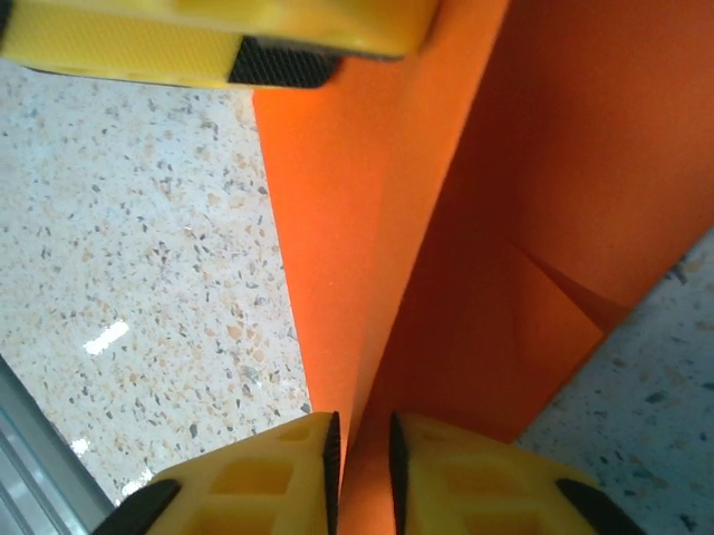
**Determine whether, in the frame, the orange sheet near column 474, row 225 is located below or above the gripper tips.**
above

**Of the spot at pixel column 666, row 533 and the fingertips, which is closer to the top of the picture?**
the fingertips

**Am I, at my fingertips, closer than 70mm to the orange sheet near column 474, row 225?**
yes

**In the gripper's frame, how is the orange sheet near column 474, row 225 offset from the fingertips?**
right 21mm, up 43mm and forward 10mm

